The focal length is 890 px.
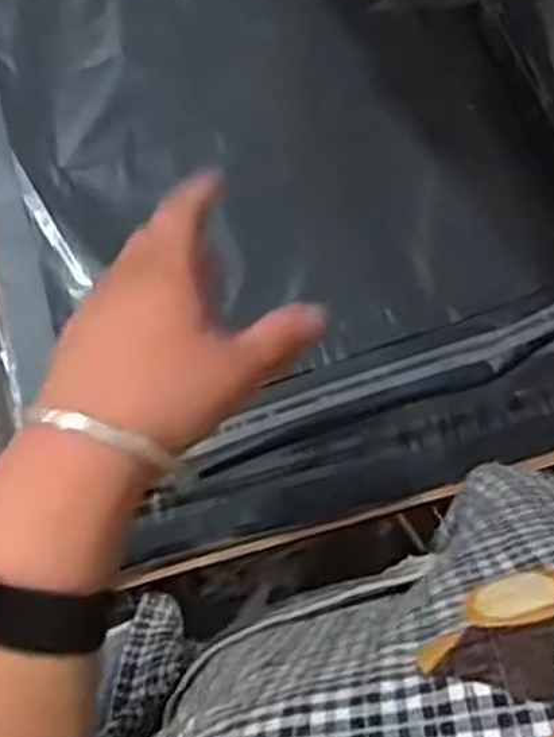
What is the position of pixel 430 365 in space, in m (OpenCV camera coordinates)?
(0.112, -0.005, 0.665)

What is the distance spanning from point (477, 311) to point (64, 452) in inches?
15.70

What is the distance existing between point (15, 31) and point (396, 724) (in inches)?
25.87

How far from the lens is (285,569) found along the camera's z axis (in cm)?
150.4

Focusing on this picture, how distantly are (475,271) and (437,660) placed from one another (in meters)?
0.467

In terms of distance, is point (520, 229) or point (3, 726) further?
point (520, 229)

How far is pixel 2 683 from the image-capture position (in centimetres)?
34.9

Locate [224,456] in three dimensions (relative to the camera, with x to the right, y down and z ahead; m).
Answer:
(-0.037, 0.058, 0.641)

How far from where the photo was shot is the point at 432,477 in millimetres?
650

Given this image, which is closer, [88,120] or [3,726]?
[3,726]

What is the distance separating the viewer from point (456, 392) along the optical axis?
0.659 metres

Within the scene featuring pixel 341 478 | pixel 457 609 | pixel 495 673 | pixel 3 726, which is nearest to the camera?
pixel 495 673

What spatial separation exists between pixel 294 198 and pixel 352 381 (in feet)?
0.488

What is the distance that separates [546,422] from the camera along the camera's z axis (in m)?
0.658

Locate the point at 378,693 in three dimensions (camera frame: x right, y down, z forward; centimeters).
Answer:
(2.5, 8.0, 24.6)

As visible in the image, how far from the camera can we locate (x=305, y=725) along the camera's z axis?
240 millimetres

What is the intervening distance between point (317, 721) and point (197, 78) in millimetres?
584

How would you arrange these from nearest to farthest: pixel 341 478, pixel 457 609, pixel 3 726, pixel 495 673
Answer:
pixel 495 673 < pixel 457 609 < pixel 3 726 < pixel 341 478

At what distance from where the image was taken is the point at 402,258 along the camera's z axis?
684 millimetres

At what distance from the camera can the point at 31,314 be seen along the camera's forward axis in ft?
2.146

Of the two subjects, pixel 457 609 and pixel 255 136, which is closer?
pixel 457 609

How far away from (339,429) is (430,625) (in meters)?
0.382

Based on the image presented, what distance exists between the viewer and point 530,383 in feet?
2.157
